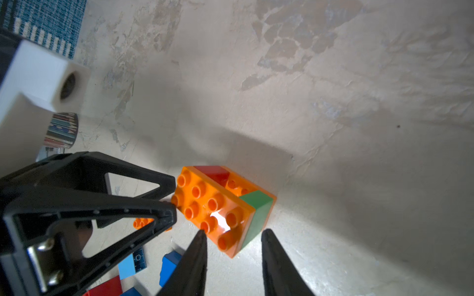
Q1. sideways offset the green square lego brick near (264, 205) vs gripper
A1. 2.2 centimeters to the right.

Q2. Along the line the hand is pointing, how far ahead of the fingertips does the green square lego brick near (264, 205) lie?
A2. 3.5 centimeters.

